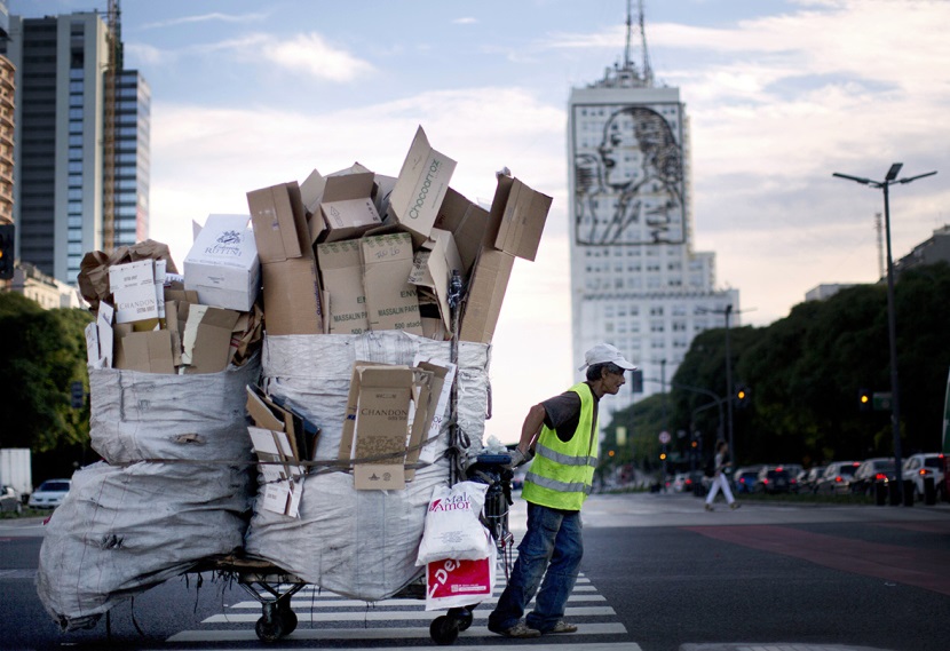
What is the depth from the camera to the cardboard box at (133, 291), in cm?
796.5
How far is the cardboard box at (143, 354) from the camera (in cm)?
778.9
